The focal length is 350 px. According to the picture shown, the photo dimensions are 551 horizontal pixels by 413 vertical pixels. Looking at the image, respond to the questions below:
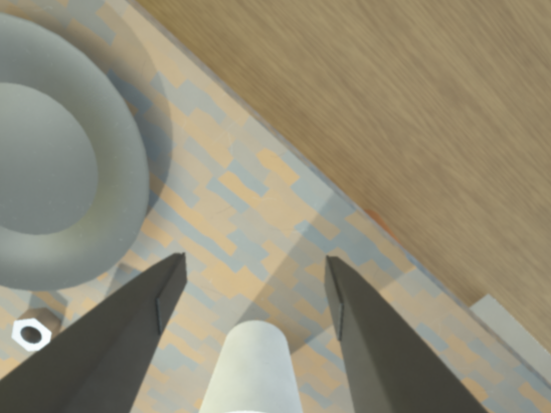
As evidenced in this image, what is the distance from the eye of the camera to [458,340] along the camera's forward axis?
32.7cm

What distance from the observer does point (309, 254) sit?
0.30 meters

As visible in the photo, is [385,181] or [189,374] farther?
[385,181]

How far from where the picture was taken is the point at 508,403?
353mm

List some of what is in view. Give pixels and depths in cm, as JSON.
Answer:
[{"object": "plate", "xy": [31, 156], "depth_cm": 26.1}, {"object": "nut", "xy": [32, 334], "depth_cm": 31.6}, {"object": "cup", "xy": [252, 389], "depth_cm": 23.8}]

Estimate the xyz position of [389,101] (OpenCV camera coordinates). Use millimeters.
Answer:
(279, -258, 873)

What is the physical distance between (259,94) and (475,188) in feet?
2.02

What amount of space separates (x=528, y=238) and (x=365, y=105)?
23.43 inches

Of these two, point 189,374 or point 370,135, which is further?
point 370,135

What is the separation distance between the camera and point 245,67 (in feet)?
2.76

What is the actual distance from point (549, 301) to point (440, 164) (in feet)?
1.83

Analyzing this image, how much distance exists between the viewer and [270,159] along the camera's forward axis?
26.8 centimetres

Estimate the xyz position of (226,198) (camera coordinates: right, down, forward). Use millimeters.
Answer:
(-39, -7, 279)

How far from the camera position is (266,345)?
0.943ft

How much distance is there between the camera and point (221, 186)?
27.5 centimetres

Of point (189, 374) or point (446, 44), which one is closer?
point (189, 374)

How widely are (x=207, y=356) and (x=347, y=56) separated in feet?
2.45

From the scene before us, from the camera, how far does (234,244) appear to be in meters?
0.29
